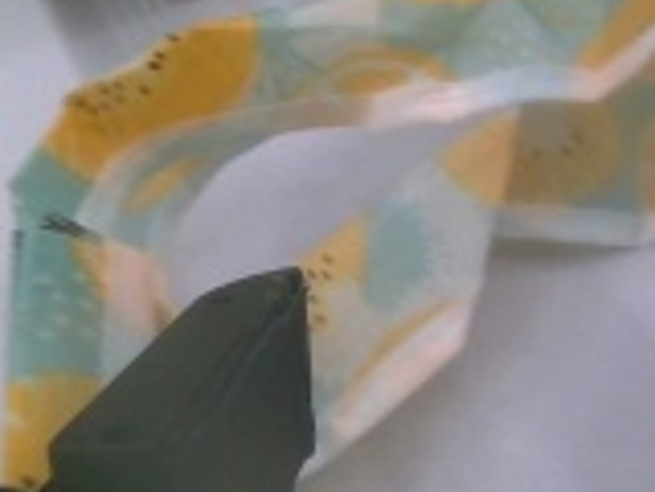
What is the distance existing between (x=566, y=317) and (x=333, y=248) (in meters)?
0.048

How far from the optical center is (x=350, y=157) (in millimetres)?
213

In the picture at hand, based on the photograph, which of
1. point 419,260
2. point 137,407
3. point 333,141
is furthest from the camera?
point 333,141

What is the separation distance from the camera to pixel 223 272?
8.05 inches

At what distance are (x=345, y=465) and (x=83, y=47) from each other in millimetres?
157

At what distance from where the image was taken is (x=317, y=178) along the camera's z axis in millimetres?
212

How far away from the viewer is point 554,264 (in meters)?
0.176

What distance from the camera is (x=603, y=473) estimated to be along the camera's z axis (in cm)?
14.8

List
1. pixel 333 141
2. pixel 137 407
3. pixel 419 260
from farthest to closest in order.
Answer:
pixel 333 141, pixel 419 260, pixel 137 407

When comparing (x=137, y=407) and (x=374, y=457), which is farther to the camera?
(x=374, y=457)

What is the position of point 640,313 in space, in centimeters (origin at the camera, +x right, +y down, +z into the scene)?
(6.0, 1.3, 16.3)

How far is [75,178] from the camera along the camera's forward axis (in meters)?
0.154

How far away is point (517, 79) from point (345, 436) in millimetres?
74

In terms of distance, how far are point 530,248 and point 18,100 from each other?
154 mm

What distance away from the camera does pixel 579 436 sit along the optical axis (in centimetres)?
15.4

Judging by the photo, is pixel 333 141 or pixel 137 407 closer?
pixel 137 407

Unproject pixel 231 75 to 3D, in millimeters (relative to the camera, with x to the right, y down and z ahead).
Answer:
(-16, -31, 170)

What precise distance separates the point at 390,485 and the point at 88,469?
10.2cm

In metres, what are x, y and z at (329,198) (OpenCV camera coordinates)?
(0.001, -0.011, 0.208)

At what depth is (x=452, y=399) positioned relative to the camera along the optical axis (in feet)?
0.546

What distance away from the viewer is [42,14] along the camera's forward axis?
28.7 centimetres
